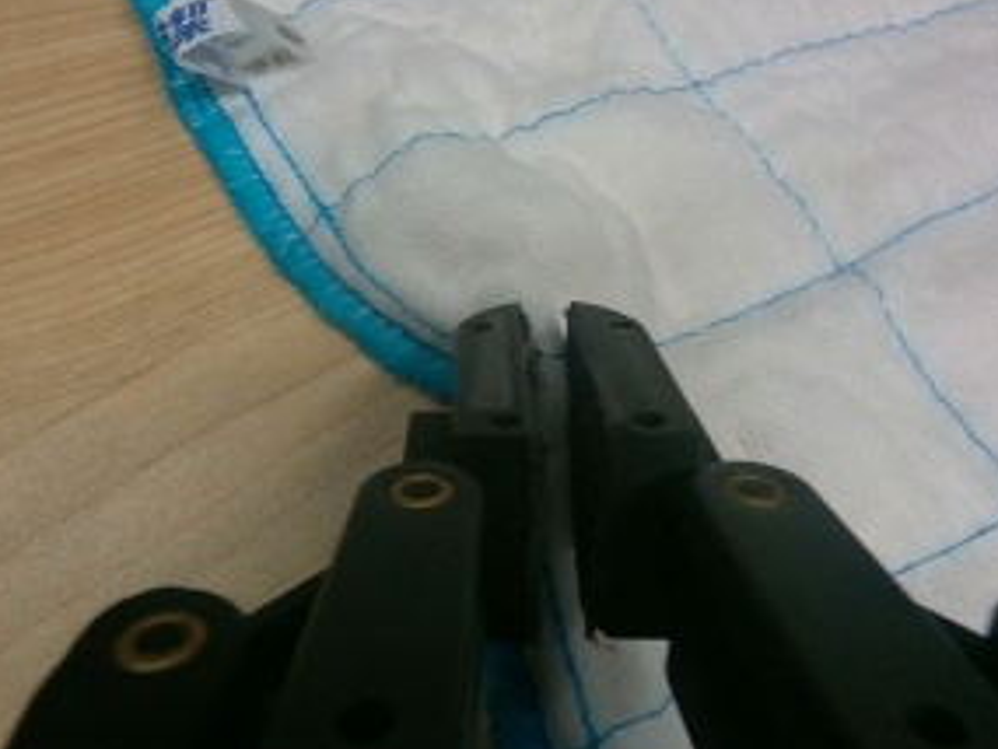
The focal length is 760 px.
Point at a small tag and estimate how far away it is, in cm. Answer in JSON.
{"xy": [229, 40], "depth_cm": 13.6}
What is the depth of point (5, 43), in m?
0.139
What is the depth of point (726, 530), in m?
0.065
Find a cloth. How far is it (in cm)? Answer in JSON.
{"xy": [831, 145], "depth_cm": 14.4}
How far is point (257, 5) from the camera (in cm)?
14.3
